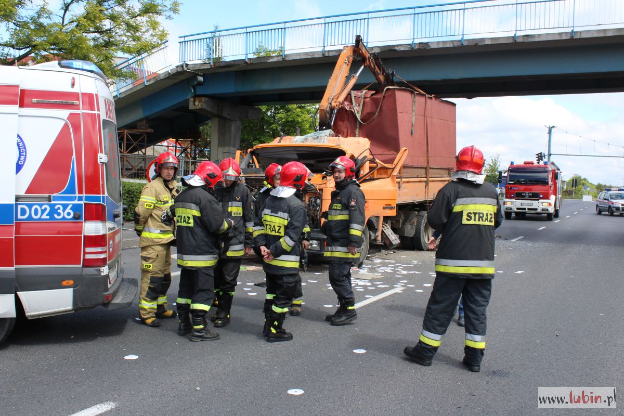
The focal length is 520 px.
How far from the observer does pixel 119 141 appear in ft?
98.2

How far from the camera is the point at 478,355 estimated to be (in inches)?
179

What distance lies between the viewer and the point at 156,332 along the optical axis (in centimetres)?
553

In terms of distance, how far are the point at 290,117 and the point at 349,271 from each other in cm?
2029

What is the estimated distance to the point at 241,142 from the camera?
26.9 meters

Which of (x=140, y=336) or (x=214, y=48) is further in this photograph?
(x=214, y=48)

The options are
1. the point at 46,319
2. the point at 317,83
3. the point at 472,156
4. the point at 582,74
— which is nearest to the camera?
the point at 472,156

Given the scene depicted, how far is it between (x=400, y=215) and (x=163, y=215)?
7268 mm

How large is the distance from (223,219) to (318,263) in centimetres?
508

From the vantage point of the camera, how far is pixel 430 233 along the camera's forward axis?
13031 millimetres

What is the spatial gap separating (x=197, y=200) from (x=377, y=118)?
7.47 meters

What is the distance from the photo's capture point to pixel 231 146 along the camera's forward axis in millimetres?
23156

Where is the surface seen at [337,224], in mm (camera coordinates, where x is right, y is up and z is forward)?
(297, -199, 6094)

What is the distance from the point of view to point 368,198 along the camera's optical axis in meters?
9.66

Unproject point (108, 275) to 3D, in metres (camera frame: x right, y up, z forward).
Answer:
(-1.94, -0.65, 4.96)

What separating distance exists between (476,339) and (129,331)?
3517 millimetres

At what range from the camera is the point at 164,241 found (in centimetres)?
584

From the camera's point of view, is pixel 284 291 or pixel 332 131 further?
pixel 332 131

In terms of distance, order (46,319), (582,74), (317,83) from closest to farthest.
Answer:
1. (46,319)
2. (582,74)
3. (317,83)

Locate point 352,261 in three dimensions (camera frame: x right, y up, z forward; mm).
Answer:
(472, -623, 5996)

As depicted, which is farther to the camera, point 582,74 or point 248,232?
point 582,74

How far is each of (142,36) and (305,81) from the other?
6107 millimetres

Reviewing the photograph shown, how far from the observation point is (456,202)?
4.60 metres
